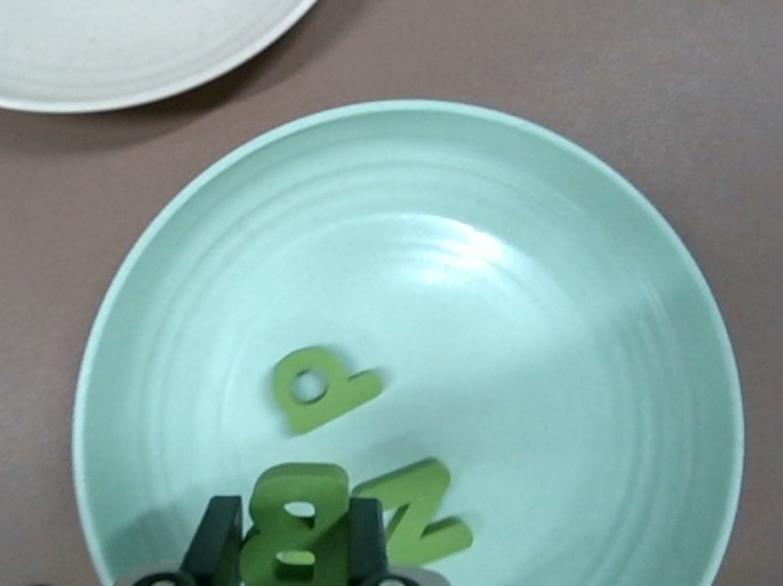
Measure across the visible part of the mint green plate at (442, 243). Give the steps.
Actual size ≈ 19.1 cm
Edge pixels: (99, 314), (740, 416)
Size in pixels = sqrt((740 - 99)^2 + (416 - 314)^2) = 649 px
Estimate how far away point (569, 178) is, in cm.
20.8
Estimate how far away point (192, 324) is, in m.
0.214
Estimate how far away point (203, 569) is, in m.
0.127
